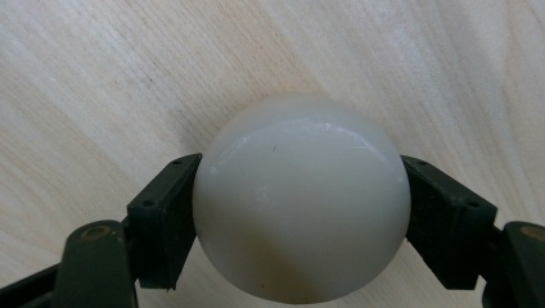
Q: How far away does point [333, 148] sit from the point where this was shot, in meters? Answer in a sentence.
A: The z-distance from the camera to point [333, 148] is 0.072 m.
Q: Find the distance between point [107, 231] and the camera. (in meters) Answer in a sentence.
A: Measured from the camera, point [107, 231] is 0.064 m away.
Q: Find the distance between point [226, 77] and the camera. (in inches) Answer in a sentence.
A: The estimated depth of point [226, 77] from the camera is 4.0 in.
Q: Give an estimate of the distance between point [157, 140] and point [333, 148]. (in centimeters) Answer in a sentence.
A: Between point [157, 140] and point [333, 148], the distance is 7.1 cm.
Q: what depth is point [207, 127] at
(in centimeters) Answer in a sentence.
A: In this image, the depth of point [207, 127] is roughly 10.8 cm.
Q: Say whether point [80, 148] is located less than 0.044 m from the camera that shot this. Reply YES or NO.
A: NO
